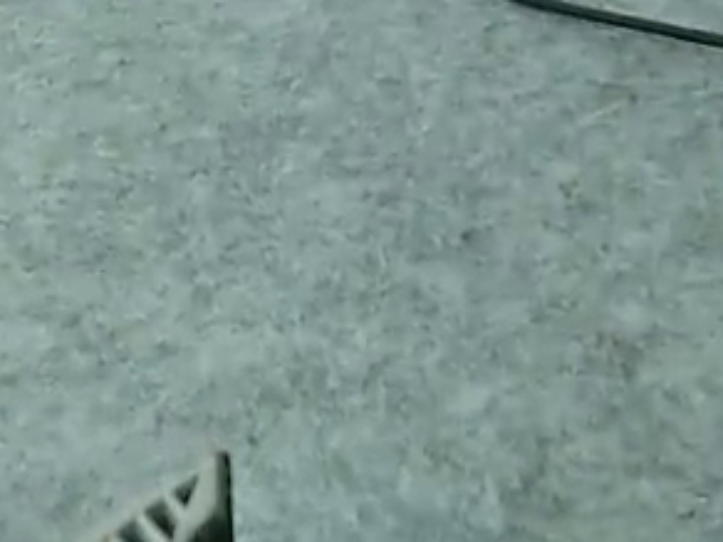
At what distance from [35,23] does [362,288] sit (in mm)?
163

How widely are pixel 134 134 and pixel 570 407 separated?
0.154 metres

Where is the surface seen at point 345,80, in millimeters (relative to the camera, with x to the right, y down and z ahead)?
(-5, -57, 337)

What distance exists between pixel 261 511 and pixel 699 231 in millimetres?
131

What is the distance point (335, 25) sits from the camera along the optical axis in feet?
1.164

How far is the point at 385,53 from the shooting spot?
13.52 inches

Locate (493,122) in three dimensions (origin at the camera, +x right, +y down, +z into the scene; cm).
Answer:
(3.8, -4.2, 31.9)

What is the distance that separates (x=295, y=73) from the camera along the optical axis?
1.119 ft

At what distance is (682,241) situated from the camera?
0.928 ft

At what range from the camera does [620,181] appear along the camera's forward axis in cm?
29.9

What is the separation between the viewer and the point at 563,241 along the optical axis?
0.287 meters

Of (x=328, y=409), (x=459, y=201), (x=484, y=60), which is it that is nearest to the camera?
(x=328, y=409)

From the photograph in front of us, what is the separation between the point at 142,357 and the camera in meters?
0.275

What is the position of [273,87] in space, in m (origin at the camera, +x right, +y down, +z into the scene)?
(-0.027, -0.055, 0.338)

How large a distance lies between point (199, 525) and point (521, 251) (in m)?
0.190

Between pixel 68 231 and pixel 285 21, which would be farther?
pixel 285 21

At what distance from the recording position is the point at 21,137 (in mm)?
333

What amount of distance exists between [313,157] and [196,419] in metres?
0.090

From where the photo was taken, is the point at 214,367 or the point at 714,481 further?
the point at 214,367

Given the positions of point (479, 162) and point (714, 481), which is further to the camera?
point (479, 162)

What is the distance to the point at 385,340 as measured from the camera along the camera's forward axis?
0.271m

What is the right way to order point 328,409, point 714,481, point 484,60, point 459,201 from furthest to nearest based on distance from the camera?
point 484,60 → point 459,201 → point 328,409 → point 714,481

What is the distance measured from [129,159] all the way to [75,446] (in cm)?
9.6
